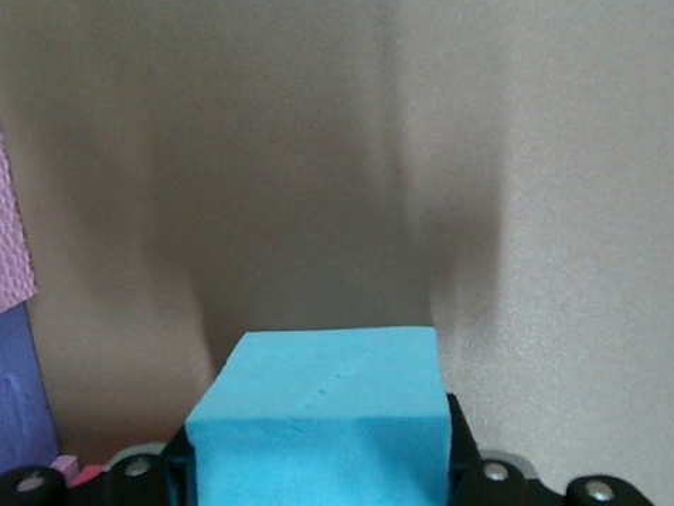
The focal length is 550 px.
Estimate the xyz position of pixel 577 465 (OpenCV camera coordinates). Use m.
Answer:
(0.080, 0.070, 0.180)

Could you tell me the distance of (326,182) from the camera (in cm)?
16.3

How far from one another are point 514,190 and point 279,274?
0.076m

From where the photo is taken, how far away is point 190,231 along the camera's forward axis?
6.79 inches

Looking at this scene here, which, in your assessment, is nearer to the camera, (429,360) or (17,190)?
(429,360)

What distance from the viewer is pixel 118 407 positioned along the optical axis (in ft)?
0.632

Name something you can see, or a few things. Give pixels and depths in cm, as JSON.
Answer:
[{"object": "sky-blue block", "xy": [320, 437], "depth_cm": 12.0}]

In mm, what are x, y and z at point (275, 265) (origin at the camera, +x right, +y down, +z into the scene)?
(-19, 4, 172)

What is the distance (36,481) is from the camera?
0.374ft

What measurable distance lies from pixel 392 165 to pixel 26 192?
4.51 inches

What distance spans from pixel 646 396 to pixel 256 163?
0.142 m

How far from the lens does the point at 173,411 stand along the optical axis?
0.191 metres

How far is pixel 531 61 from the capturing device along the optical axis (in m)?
0.148

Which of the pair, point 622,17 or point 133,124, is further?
point 133,124

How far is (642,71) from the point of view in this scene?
0.476ft

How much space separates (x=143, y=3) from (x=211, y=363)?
112 millimetres

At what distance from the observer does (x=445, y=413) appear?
118mm
